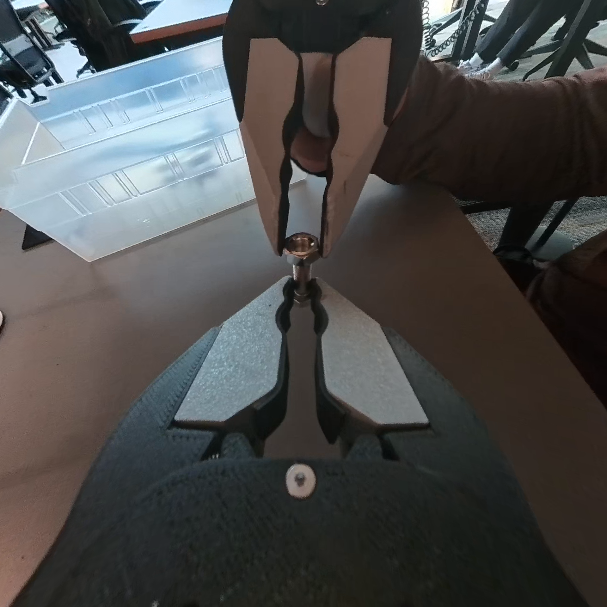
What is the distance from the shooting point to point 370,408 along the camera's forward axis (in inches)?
2.66

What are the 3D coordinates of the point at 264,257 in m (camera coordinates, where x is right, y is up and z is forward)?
(-0.038, 0.045, 0.251)

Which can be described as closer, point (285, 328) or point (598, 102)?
point (285, 328)

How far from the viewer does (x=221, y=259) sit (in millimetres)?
257

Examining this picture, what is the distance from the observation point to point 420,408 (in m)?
0.068

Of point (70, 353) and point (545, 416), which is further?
point (70, 353)

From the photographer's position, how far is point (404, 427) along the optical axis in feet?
0.209

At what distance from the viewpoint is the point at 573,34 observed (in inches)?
52.48

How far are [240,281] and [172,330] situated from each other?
0.234 ft

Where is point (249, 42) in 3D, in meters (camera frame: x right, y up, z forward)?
(-0.025, 0.124, 0.121)

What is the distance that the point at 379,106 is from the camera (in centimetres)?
11.5

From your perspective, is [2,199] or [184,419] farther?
[2,199]

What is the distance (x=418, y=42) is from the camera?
11.5cm

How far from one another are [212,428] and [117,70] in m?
0.451

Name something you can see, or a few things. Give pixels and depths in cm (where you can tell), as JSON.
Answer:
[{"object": "hex nut", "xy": [300, 249], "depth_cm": 12.3}, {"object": "silver bolt", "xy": [300, 273], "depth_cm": 13.2}, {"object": "clear plastic bin", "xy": [125, 157]}]

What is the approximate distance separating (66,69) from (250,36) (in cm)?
538.2

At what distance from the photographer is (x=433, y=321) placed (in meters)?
0.192

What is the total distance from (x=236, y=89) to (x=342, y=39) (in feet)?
0.190
